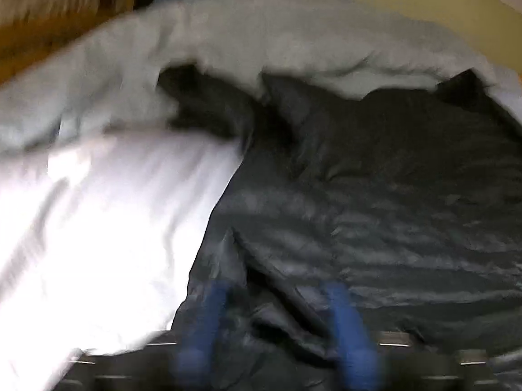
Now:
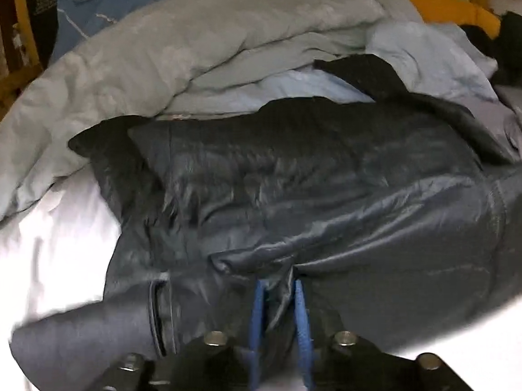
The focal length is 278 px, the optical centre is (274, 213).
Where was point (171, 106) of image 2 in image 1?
hidden
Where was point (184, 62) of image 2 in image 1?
[299, 55]
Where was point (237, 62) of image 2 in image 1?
[354, 77]
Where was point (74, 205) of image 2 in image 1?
[124, 159]
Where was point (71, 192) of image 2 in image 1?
[125, 143]
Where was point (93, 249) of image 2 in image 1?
[133, 222]
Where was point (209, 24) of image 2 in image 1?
[334, 27]
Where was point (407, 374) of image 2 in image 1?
on the gripper
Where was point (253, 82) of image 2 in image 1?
hidden
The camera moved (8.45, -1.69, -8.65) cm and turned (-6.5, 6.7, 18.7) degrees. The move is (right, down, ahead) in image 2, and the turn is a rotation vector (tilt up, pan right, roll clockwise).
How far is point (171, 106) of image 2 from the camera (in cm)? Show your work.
Match in image 1: hidden, so can't triangulate
Estimated depth ≈ 56.0 cm
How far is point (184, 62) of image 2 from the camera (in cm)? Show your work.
Match in image 1: (299, 55)
Lens distortion: too large to triangulate
Estimated depth ≈ 52.3 cm
